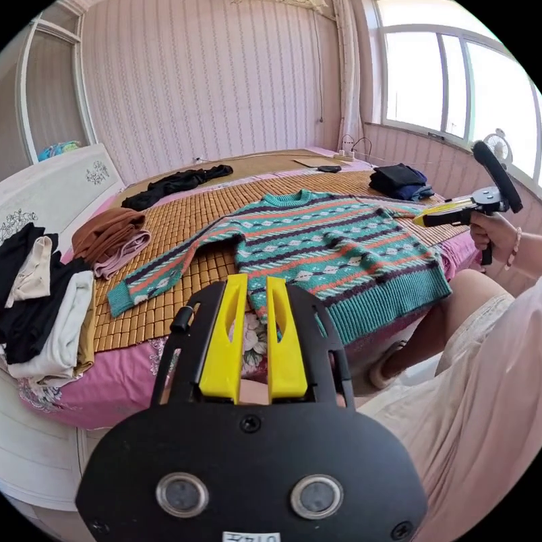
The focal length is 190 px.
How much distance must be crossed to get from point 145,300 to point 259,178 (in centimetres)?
84.0

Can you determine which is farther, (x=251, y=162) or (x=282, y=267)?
(x=251, y=162)

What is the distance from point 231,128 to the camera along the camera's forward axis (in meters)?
1.414

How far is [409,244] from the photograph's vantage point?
444 millimetres

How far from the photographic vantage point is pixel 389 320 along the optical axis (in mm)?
332

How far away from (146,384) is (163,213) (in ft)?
2.279

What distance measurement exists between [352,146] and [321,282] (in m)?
1.968

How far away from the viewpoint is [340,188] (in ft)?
2.604

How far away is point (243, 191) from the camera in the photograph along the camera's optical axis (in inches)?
32.07

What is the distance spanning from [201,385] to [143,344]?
32.6 cm

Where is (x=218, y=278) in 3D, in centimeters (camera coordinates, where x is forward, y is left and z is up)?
(40.2, 11.3, -1.5)

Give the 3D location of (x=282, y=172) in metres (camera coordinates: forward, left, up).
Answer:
(1.016, -0.074, 0.565)

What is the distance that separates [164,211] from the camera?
2.403ft

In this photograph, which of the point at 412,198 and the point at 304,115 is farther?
the point at 304,115

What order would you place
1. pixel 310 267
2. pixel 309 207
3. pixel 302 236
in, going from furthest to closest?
pixel 309 207
pixel 302 236
pixel 310 267

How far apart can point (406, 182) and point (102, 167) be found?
6.479ft

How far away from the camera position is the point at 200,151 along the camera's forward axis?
4.760ft

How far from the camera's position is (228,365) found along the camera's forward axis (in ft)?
0.221

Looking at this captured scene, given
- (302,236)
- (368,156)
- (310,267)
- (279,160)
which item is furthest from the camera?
(368,156)

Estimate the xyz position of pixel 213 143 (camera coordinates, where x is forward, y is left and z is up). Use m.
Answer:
(1.447, 0.503, 1.162)

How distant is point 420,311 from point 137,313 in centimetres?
63.0

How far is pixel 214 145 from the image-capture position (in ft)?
4.803
